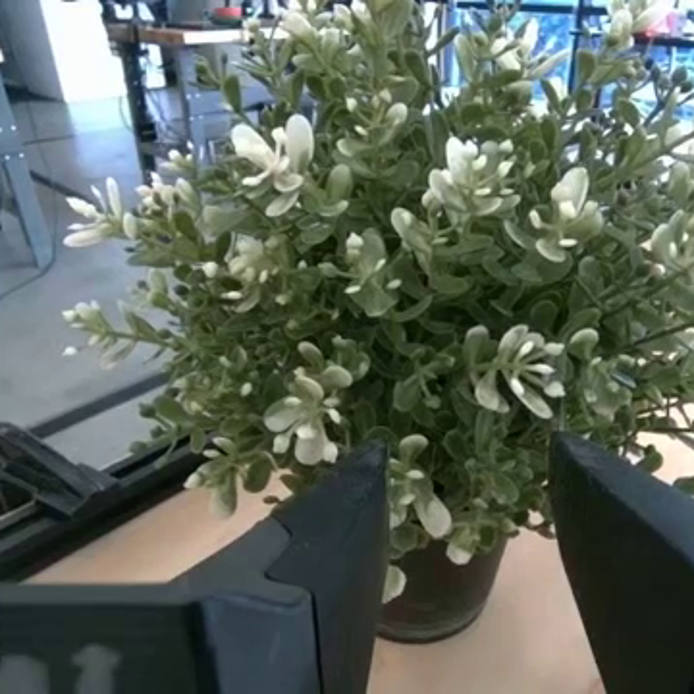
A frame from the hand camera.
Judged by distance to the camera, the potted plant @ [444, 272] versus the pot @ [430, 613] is closer.
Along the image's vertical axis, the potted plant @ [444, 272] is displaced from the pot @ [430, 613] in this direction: up.
